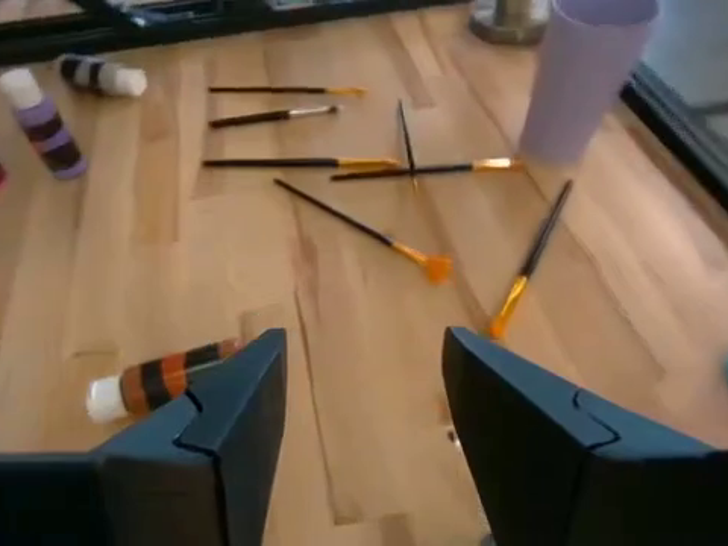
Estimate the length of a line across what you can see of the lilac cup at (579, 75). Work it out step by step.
Actual span ≈ 6.4 cm
Edge pixels: (538, 64), (620, 86)
Span in the image = sqrt((620 - 538)^2 + (86 - 64)^2) = 85 px
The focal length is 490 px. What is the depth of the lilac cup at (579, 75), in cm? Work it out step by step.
Distance from the camera = focal length * actual span / span in the image = 490 * 6.4 / 85 = 36.9 cm
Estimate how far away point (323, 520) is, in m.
0.28
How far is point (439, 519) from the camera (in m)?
0.28
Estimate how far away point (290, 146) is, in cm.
48.2
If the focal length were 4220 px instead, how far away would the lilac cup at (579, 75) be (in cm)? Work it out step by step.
Distance from the camera = focal length * actual span / span in the image = 4220 * 6.4 / 85 = 317.7 cm
